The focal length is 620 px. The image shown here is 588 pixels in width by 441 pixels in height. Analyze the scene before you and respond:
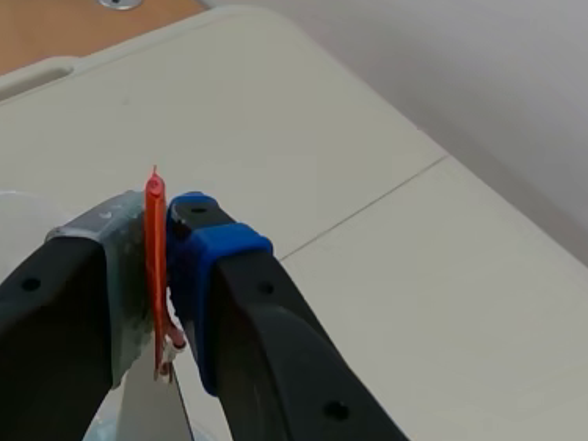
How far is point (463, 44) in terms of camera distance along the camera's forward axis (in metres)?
0.653

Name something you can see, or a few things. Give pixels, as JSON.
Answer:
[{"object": "orange handle", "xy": [154, 242]}]

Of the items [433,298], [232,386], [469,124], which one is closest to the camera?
[232,386]

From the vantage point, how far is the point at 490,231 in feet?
1.662

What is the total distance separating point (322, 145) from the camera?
53.3 centimetres

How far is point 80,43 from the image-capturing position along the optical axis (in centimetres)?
86.5

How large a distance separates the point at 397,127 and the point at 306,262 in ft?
0.555

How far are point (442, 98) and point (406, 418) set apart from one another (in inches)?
16.19

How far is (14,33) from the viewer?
855 mm

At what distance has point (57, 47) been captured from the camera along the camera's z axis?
853mm

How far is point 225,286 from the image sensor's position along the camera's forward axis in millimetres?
94

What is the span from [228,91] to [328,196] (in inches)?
5.51

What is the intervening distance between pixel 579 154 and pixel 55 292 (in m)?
0.623

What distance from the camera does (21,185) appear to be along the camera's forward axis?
0.455 metres

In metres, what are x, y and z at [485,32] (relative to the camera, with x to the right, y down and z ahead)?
(0.189, -0.188, 0.628)

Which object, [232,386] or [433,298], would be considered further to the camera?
[433,298]

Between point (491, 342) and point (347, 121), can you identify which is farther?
point (347, 121)

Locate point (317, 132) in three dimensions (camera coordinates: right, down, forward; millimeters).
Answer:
(20, -77, 540)
